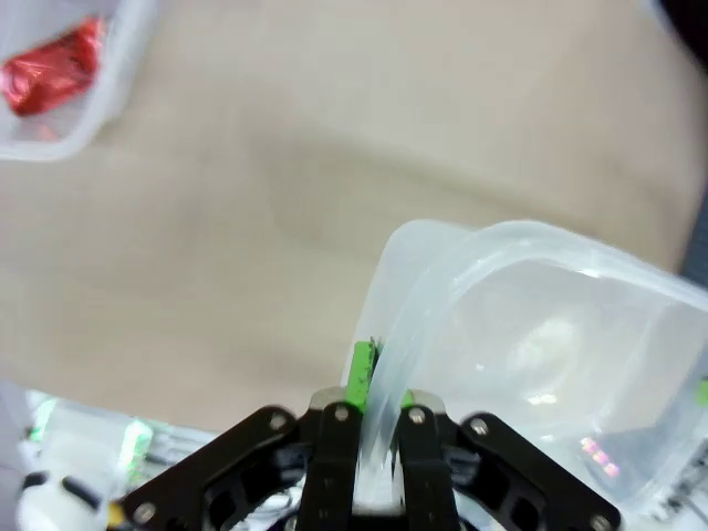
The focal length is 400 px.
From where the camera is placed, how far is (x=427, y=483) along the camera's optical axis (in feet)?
0.263

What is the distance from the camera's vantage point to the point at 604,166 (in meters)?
0.367

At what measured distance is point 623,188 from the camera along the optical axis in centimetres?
38.3

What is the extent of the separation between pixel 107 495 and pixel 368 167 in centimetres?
48.6

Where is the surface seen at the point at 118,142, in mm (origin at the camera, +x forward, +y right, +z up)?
(268, -186, 102)

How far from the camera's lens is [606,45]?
31.6 centimetres

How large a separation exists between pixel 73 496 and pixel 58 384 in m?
0.137

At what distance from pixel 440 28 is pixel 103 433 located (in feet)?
1.980

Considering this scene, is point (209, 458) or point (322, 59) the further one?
point (322, 59)

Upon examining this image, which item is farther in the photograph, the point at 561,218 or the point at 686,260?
the point at 686,260

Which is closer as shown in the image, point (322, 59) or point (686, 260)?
point (322, 59)

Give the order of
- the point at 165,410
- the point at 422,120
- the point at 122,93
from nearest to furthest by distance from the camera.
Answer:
the point at 122,93
the point at 422,120
the point at 165,410

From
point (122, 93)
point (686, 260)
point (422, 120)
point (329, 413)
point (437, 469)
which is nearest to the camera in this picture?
point (437, 469)

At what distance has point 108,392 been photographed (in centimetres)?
34.4

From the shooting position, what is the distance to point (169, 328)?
0.333 metres

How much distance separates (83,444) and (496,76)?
0.621 m

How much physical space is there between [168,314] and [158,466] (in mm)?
346

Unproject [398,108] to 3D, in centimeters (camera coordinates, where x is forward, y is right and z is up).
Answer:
(30.7, 3.6, 13.2)

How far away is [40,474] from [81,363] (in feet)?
0.592

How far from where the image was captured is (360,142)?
1.019 feet

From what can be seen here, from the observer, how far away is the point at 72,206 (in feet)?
0.905

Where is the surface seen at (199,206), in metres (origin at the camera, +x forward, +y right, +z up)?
(0.302, -0.123, 0.052)

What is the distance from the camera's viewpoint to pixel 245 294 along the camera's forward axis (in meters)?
0.338
